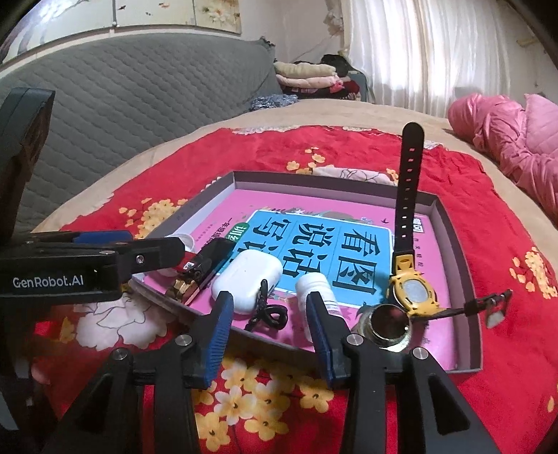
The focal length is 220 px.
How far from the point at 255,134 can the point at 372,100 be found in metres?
2.316

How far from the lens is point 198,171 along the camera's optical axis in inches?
16.43

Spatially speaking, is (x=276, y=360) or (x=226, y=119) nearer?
(x=276, y=360)

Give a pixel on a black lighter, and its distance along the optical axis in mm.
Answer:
[211, 259], 190 mm

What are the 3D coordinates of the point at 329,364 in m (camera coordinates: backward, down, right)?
(-0.065, 0.047, 0.018)

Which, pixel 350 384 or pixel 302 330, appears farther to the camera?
pixel 302 330

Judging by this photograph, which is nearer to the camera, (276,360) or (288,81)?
(276,360)

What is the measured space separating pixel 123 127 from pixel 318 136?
25.80 inches

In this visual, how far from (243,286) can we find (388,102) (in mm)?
2807

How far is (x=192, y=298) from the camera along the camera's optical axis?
16.9cm

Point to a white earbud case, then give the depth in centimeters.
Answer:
(247, 280), 16.3 centimeters

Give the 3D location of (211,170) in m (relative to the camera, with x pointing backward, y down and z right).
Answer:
(-0.417, -0.114, -0.133)

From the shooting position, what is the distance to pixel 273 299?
17.1 centimetres

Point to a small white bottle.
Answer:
(313, 289)

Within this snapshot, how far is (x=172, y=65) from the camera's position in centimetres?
71.1

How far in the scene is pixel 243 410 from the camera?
0.106 m

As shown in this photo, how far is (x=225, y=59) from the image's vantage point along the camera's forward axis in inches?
39.74

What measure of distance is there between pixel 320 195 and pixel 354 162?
149mm

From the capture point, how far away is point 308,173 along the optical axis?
346mm

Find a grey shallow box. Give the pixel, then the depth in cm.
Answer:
[330,182], 28.7 cm

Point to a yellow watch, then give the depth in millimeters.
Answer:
[413, 293], 139 millimeters

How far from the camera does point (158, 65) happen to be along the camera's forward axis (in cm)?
64.9

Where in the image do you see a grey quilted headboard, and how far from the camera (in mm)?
(131, 89), 571 mm
